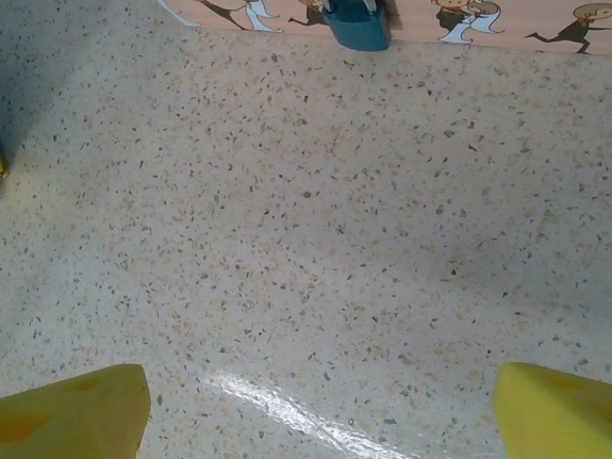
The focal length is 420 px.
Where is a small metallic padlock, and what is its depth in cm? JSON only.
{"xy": [352, 12], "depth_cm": 15.9}
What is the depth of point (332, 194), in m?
0.201
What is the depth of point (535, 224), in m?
0.171
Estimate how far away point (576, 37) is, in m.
0.158
